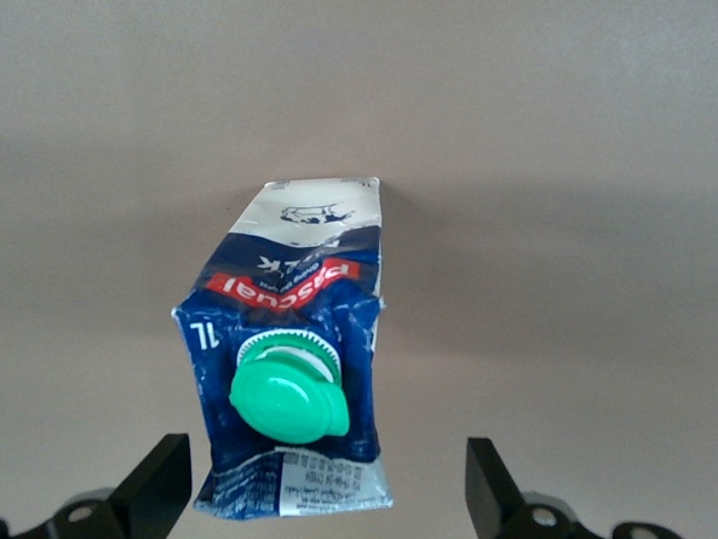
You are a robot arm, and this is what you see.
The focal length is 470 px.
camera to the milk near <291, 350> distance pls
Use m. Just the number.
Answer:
0.13
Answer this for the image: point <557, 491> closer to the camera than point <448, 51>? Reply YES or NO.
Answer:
NO
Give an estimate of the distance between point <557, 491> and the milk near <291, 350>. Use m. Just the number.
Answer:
0.38
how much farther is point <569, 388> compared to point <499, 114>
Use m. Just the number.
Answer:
0.08
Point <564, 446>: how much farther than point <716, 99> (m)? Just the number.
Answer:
0.10
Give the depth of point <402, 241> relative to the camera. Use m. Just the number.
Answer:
0.32
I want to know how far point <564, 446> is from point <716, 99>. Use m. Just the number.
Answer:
0.28
